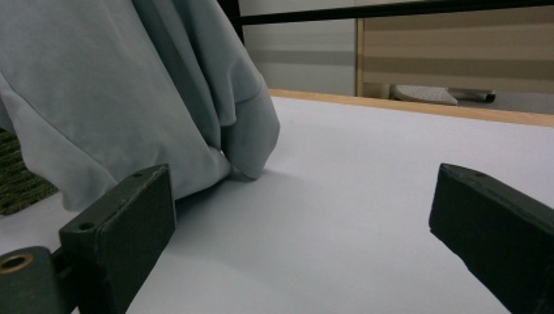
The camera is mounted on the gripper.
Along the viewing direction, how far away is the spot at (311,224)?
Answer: About 24.7 centimetres.
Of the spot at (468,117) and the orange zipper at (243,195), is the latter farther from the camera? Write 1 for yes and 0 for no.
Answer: Not visible.
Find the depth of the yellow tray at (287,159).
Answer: Can't see any yellow tray.
